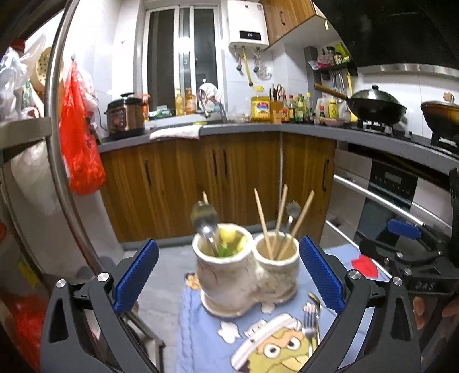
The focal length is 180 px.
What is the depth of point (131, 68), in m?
1.029
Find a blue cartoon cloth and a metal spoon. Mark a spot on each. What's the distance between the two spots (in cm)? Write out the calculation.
Blue cartoon cloth: pixel (274, 324), depth ~ 23.6 cm
Metal spoon: pixel (204, 217), depth ~ 25.0 cm
Offset in the image plane ~ 22.8 cm
Depth offset = 25.0 - 23.6 = 1.4 cm
Distance = sqrt(offset in the image plane**2 + depth offset**2) = sqrt(22.8**2 + 1.4**2) = 22.8 cm
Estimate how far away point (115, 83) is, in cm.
103.3
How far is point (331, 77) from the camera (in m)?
1.012
